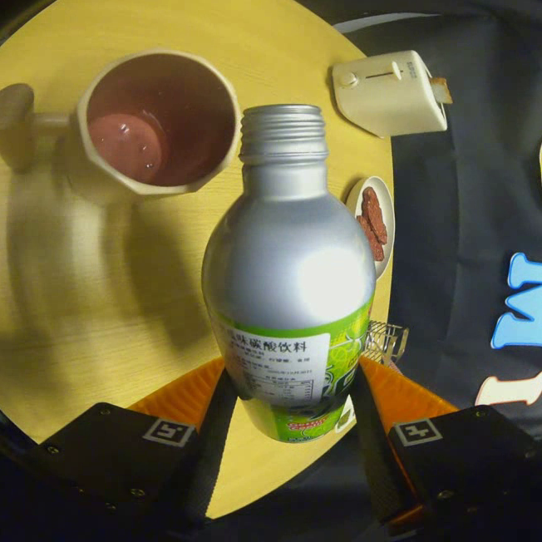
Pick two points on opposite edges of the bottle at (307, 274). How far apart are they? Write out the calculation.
Physical span ≈ 5.7 cm
Edges: (204, 257), (374, 286)
Apparent span = sqrt((374 - 204)^2 + (286 - 257)^2) = 172 px
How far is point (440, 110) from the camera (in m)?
0.418
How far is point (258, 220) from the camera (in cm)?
7.9
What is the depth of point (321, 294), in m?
0.078
